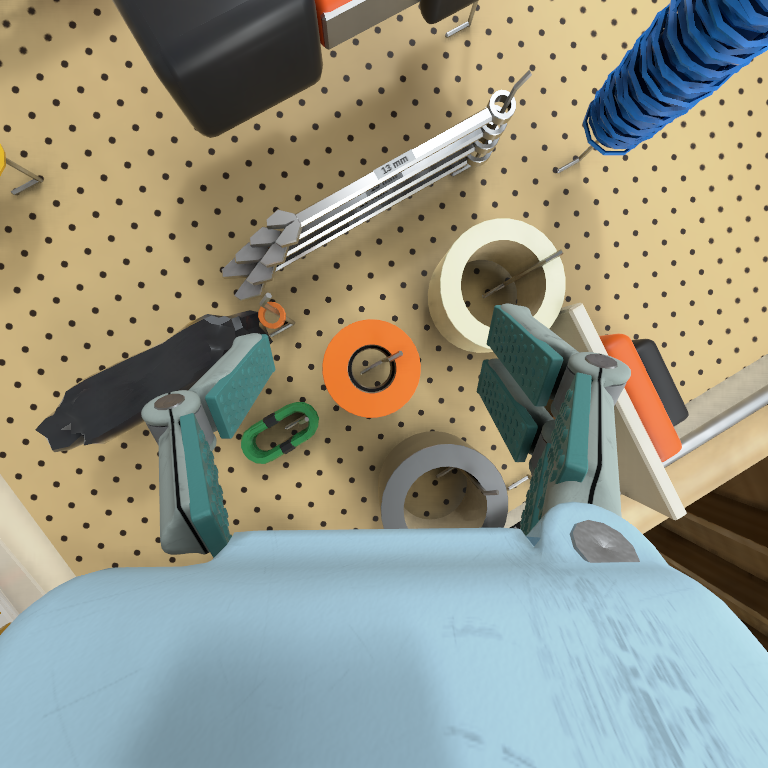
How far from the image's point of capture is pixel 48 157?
28.3 centimetres

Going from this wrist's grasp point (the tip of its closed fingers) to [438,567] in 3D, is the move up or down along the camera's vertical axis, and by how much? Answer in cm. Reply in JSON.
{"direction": "down", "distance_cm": 3.3}

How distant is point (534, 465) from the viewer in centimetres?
10.5

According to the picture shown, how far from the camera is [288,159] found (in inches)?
11.75

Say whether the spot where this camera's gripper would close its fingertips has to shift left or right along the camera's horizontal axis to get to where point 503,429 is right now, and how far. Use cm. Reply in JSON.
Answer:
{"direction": "right", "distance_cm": 5.0}

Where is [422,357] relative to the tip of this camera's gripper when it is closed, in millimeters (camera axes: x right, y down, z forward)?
(44, -19, 191)

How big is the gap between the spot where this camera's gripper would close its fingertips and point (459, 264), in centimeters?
16.7

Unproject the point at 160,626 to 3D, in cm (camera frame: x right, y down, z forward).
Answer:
(-2.3, 2.4, 3.0)

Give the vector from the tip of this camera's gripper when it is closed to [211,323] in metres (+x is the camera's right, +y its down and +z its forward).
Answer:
(-0.127, -0.036, 0.095)

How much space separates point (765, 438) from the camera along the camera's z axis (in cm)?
36.7

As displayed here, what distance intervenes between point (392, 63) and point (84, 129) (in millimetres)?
304

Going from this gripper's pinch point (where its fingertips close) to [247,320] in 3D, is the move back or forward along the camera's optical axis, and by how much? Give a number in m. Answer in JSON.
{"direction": "forward", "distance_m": 0.118}

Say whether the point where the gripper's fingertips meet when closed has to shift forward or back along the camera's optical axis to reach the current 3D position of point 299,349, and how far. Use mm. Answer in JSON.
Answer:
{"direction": "forward", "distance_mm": 181}

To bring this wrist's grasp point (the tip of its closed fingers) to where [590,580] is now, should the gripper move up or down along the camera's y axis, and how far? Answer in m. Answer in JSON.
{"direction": "down", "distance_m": 0.033}

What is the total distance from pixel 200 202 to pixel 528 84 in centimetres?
35.8

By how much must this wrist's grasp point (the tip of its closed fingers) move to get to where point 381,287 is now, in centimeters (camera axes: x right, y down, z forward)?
(0.0, -9.1, 18.3)

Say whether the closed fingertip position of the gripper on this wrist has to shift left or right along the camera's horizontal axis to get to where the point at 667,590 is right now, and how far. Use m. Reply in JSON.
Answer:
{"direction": "right", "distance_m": 0.034}

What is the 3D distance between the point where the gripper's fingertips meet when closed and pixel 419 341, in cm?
19.7

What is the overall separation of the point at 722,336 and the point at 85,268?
0.686 metres

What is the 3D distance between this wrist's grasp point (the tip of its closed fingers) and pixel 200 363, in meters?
0.165
